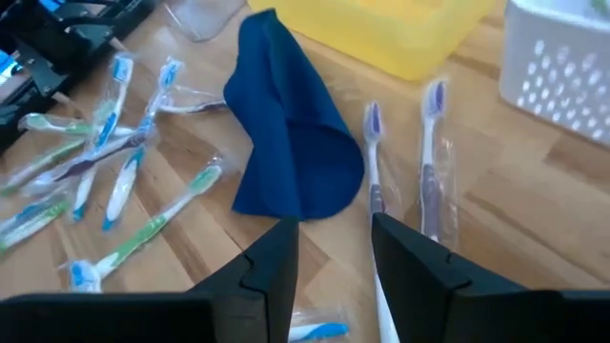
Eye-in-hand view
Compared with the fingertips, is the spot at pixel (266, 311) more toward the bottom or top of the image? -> bottom
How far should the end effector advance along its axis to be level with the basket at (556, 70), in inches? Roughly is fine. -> 3
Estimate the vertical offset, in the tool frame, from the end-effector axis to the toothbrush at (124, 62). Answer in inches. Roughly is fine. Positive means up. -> 2
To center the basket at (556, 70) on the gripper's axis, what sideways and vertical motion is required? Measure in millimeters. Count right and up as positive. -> (119, 49)
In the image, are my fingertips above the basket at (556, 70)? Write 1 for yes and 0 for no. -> 0
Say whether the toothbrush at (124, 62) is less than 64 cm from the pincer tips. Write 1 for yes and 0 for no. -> 1
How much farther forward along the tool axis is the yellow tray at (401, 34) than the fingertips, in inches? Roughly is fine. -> 5
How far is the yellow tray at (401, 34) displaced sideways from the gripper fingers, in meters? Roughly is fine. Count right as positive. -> 0.05
